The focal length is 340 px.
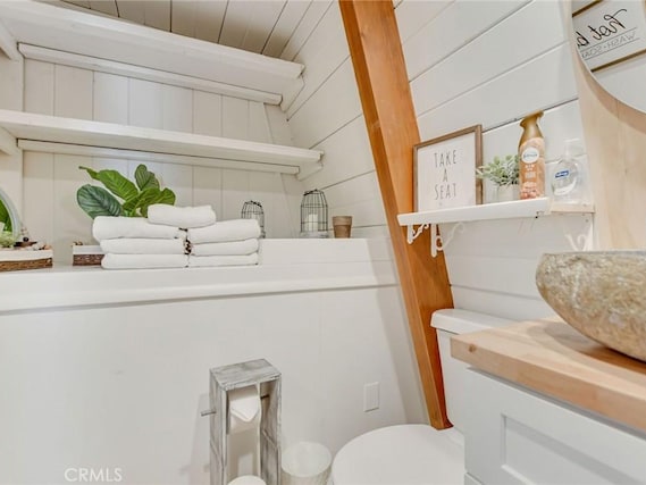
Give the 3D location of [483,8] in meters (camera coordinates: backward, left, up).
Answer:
(-0.87, -0.42, 0.61)

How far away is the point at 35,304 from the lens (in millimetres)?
934

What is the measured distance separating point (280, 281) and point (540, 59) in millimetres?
969

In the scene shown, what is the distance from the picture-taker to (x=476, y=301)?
3.62 feet

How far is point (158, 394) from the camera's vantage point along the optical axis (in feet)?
3.45

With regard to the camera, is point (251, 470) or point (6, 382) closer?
point (6, 382)

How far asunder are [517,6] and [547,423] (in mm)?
904

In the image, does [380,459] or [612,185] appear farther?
[380,459]

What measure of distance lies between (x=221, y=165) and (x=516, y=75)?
4.53ft

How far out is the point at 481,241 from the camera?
1036 millimetres

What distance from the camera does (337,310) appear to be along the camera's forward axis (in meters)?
1.30

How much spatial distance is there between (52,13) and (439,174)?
4.58ft

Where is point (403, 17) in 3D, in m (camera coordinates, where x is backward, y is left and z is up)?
(-1.10, -0.27, 0.74)

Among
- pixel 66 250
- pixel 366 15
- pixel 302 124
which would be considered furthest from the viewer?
pixel 302 124

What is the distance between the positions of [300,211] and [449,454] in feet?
4.54

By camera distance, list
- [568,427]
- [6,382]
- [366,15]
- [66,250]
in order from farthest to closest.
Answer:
1. [66,250]
2. [366,15]
3. [6,382]
4. [568,427]

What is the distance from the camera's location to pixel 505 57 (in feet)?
2.78

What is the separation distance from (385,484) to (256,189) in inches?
58.1

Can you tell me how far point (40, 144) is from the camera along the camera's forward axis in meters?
1.44

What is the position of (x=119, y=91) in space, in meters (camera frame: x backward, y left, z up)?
(-1.61, 0.94, 0.70)

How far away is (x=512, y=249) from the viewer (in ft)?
3.10

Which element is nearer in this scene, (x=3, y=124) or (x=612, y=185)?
(x=612, y=185)

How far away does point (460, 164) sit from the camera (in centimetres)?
100
